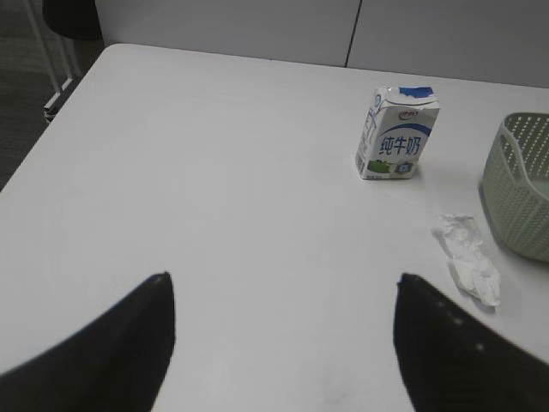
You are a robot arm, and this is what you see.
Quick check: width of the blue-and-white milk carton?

In reality, the blue-and-white milk carton is 7 centimetres wide.

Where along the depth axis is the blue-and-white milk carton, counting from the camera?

Measured from the camera, the blue-and-white milk carton is 47 centimetres away.

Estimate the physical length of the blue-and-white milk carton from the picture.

Tip to tip, the blue-and-white milk carton measures about 11 centimetres.

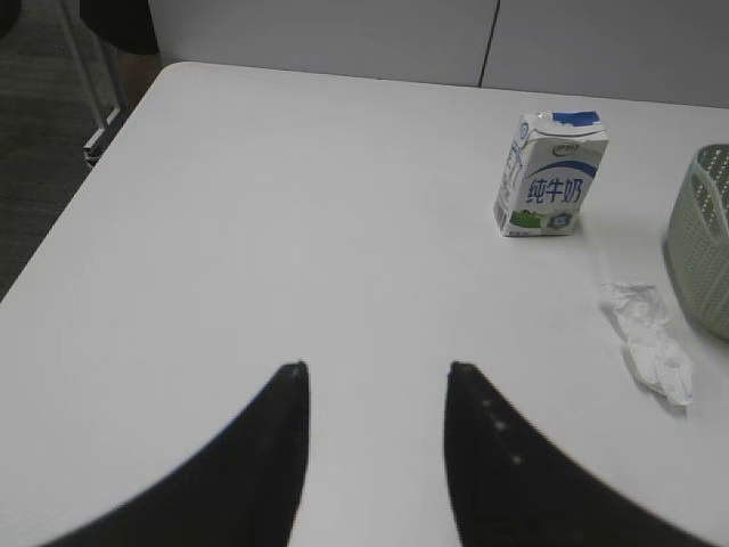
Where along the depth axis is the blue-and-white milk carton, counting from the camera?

Measured from the camera, the blue-and-white milk carton is 47 centimetres away.

